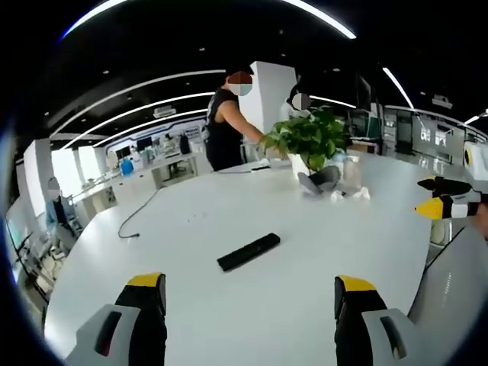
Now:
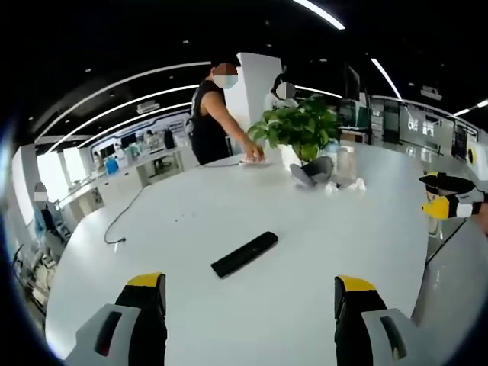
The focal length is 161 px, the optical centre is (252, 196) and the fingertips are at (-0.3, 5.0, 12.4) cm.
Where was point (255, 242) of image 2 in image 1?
[260, 241]
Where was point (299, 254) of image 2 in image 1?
[299, 254]
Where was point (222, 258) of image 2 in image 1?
[228, 254]
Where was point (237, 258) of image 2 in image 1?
[242, 255]
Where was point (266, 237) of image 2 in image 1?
[269, 238]
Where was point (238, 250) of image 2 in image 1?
[243, 248]
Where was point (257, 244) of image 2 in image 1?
[261, 243]
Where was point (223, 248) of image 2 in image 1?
[228, 246]
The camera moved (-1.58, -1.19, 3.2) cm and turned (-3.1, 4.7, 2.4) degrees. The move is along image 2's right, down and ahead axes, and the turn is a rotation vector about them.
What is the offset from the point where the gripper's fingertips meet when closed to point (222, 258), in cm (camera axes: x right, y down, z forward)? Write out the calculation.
In image 1: (228, 254)
Lens distortion: small
Corrected for the turn = (228, 254) rotated by (3.1, -4.7, -2.4) degrees = (217, 246)
Shift in y = 246 - 258 = -12 px
Pixels from centre = 246 - 196 = 50 px
Depth = (focal length * move down - pixels from centre * move ahead) / shift = (161 * (-1.19) - 50 * 3.2) / (-12) = (-191.59 - 160) / (-12) = -351.59 / (-12) = 29.3 cm
Right of the camera ≈ -5.9 cm
Down from the camera ≈ 12.1 cm
From the fingertips = (right, down, depth) - fingertips = (-5.9, 12.1, 29.3) - (-0.3, 5.0, 12.4) = (-5.6, 7.1, 16.9) cm
Between the fingers? no
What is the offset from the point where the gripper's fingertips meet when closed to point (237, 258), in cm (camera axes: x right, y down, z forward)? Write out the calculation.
In image 1: (242, 255)
Lens distortion: small
Corrected for the turn = (242, 255) rotated by (3.1, -4.7, -2.4) degrees = (231, 246)
Shift in y = 246 - 258 = -12 px
Pixels from centre = 246 - 196 = 50 px
Depth = (focal length * move down - pixels from centre * move ahead) / shift = (161 * (-1.19) - 50 * 3.2) / (-12) = (-191.59 - 160) / (-12) = -351.59 / (-12) = 29.3 cm
Right of the camera ≈ -2.9 cm
Down from the camera ≈ 12.0 cm
From the fingertips = (right, down, depth) - fingertips = (-2.9, 12.0, 29.3) - (-0.3, 5.0, 12.4) = (-2.6, 7.0, 16.9) cm
Between the fingers? no
